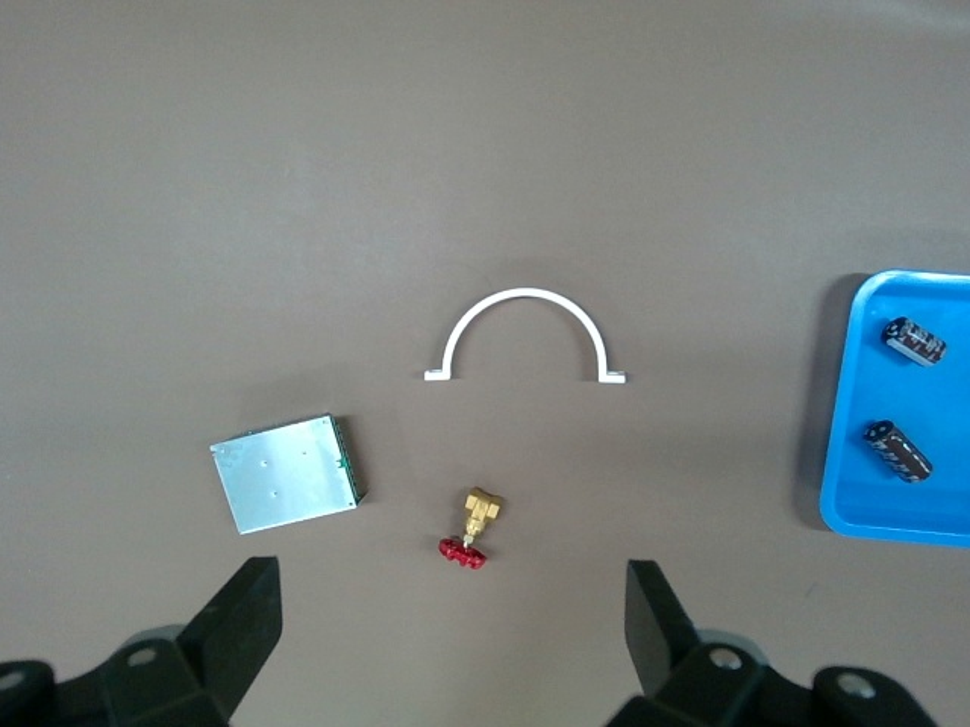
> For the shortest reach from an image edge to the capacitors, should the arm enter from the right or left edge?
Right.
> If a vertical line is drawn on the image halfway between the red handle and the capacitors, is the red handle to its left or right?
Left.
